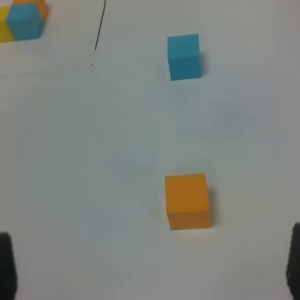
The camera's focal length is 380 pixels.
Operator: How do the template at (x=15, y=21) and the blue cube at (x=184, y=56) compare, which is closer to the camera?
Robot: blue cube
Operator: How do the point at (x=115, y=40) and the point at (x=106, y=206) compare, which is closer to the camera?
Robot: point at (x=106, y=206)
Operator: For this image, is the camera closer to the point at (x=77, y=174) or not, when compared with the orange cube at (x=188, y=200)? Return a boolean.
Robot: False
